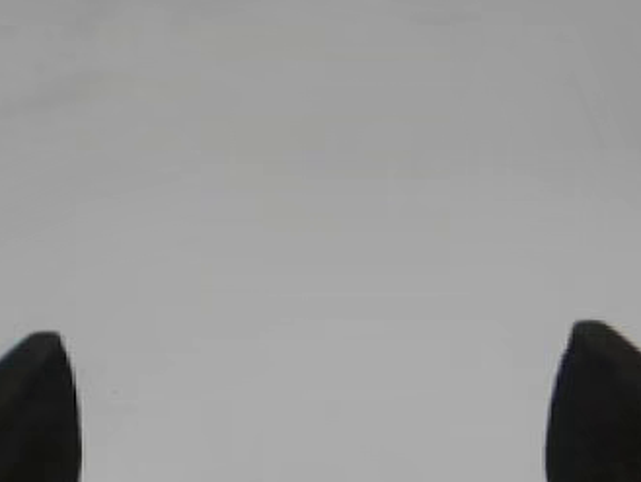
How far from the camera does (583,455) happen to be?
0.366 feet

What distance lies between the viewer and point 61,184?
0.418 meters

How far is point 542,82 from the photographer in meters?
0.454

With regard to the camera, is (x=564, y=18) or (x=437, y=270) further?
(x=564, y=18)

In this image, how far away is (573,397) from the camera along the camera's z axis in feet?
0.373

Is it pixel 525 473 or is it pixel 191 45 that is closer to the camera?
pixel 525 473

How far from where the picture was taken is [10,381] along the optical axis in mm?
102

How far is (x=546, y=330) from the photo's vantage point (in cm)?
37.8

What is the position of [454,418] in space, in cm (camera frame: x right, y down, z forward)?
(5.0, 6.6, 35.7)

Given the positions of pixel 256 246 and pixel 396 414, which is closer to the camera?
pixel 396 414

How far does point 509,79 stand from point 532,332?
13.8 centimetres

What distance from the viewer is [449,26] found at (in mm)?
475

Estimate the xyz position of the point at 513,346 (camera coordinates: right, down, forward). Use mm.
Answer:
(75, 41, 374)

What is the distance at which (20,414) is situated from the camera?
97mm

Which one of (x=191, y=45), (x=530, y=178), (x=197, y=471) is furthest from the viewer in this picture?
(x=191, y=45)

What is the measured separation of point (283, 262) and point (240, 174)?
0.166 ft

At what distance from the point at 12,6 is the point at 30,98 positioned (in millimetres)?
65

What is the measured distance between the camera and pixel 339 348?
37.3 centimetres

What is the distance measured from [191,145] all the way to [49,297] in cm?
9.4

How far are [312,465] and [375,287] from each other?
79 mm

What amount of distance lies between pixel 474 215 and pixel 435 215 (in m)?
0.017

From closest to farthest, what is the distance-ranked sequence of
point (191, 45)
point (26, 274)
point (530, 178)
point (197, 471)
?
point (197, 471) → point (26, 274) → point (530, 178) → point (191, 45)

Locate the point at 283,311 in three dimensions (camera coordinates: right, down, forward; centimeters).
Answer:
(-1.5, 2.8, 38.3)
